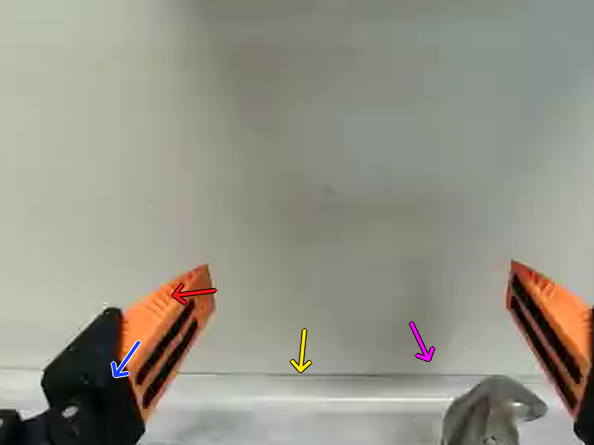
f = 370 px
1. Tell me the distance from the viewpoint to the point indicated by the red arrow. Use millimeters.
approx. 164 millimeters
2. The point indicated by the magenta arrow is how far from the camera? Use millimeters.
approx. 357 millimeters
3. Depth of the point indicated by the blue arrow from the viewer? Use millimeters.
approx. 127 millimeters
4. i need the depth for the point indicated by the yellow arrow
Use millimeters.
approx. 386 millimeters
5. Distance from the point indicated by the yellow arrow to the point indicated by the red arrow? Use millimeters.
approx. 255 millimeters
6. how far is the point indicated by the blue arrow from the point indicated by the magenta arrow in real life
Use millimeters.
approx. 304 millimeters
